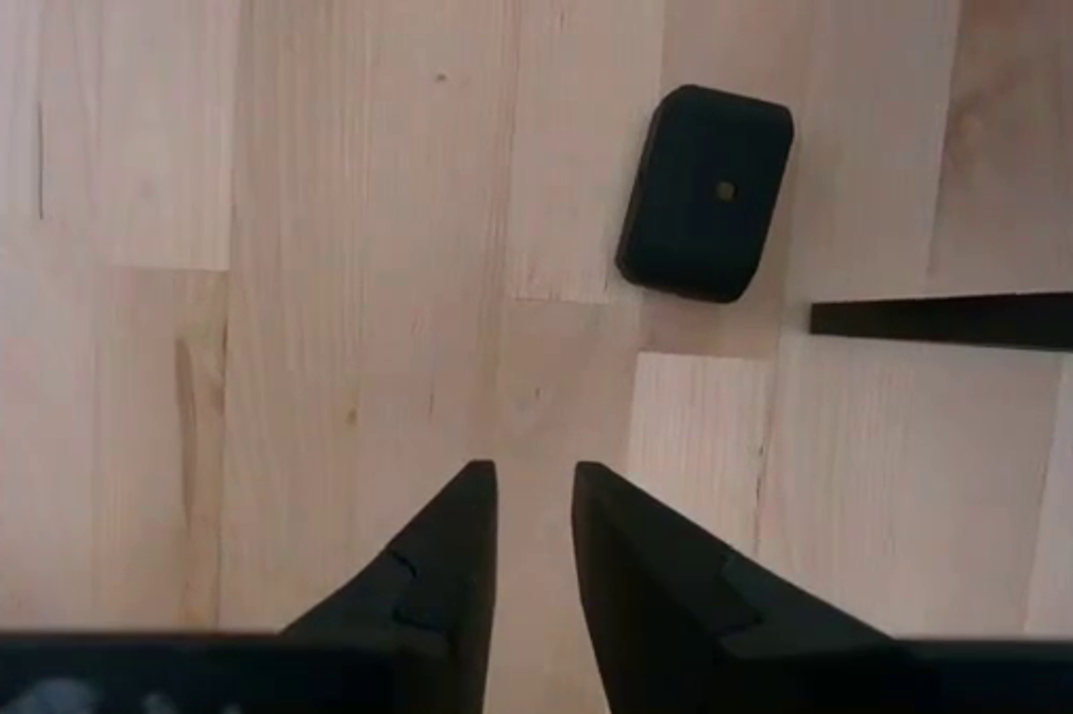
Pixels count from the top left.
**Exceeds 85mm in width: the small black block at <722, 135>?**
No

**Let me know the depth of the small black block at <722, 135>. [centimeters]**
Roughly 20.4cm

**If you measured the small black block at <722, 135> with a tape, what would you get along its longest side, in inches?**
Roughly 2.4in

